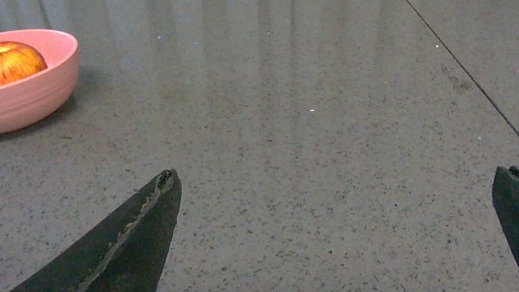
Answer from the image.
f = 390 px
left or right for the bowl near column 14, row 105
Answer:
Left.
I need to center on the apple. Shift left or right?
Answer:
Left.
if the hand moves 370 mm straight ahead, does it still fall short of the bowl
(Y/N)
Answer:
N.
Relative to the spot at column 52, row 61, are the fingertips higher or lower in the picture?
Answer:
Lower.
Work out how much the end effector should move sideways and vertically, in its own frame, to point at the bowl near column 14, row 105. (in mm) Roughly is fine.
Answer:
Left 221 mm, down 86 mm.
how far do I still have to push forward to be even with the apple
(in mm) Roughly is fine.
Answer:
212 mm.
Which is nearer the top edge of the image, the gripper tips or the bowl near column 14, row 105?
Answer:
The bowl near column 14, row 105.
